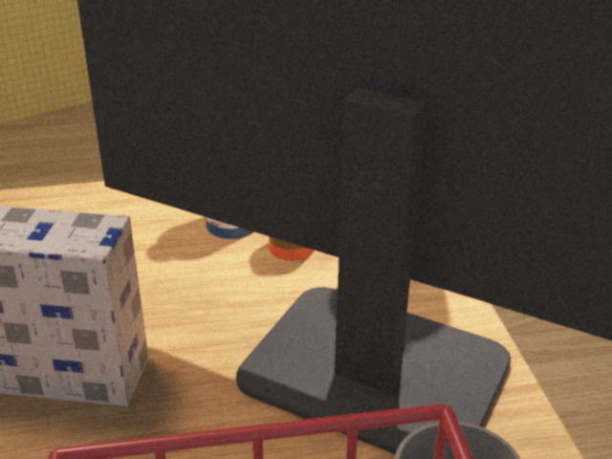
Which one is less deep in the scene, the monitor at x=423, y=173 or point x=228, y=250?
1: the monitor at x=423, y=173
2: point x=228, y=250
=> 1
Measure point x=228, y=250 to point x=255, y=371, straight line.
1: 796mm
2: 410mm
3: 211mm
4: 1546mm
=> 3
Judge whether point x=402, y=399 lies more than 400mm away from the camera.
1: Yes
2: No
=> 1
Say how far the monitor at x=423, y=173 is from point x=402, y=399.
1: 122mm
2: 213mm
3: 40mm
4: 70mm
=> 2
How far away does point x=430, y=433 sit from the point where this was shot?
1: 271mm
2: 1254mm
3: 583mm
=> 3
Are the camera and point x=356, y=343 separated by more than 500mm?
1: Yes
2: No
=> 1
